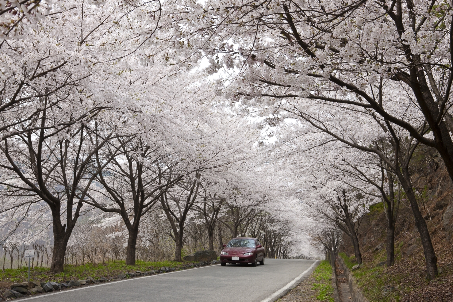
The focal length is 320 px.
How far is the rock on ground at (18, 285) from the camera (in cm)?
661.7
